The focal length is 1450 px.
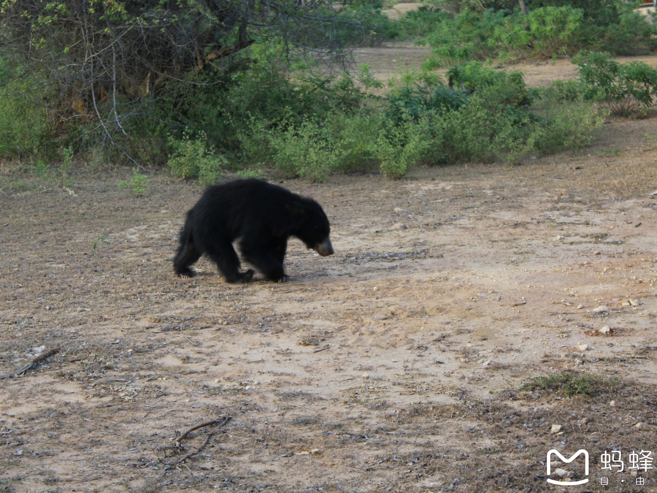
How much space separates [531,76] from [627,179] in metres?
17.7

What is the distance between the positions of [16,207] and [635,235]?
7.49 metres

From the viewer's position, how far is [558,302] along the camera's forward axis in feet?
34.0

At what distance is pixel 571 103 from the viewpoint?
82.1ft

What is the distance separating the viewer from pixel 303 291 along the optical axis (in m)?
11.5

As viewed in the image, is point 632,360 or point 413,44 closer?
point 632,360

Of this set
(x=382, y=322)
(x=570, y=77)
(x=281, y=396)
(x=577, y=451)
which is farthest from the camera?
(x=570, y=77)

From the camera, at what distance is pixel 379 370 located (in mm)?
8464

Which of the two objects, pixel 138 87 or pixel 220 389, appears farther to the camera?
pixel 138 87

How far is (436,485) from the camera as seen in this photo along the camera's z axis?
19.8 ft

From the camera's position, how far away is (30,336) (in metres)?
9.46

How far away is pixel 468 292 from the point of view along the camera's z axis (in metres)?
11.0

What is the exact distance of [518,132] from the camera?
2224 centimetres

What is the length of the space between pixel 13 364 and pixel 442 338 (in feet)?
8.88

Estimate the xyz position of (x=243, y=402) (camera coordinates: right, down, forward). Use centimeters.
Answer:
(-45, 82, 763)

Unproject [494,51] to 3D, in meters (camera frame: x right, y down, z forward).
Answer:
(4.77, -5.62, 41.89)

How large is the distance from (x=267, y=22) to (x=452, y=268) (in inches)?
394

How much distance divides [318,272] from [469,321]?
3026 millimetres

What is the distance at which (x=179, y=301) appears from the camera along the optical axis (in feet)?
36.6

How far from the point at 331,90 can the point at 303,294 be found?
13.7 m

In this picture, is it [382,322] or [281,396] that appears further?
[382,322]

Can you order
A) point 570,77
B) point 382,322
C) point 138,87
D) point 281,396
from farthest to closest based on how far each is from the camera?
point 570,77
point 138,87
point 382,322
point 281,396

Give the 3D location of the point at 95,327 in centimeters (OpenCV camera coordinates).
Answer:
(-157, 55, 982)
